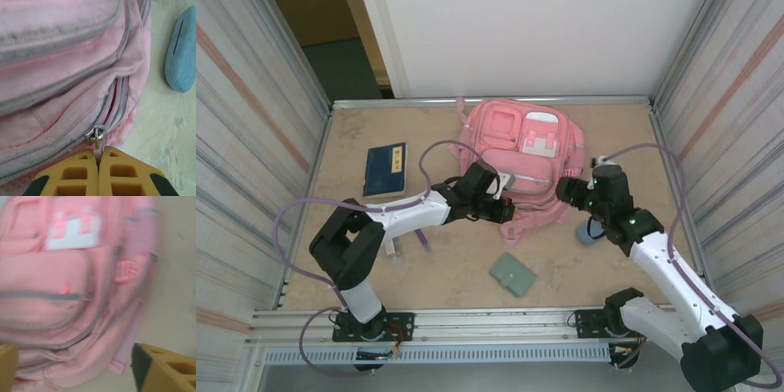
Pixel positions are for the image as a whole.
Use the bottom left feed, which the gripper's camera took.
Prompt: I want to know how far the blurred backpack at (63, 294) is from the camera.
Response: 9.8 in

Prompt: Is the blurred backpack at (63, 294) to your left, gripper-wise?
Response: yep

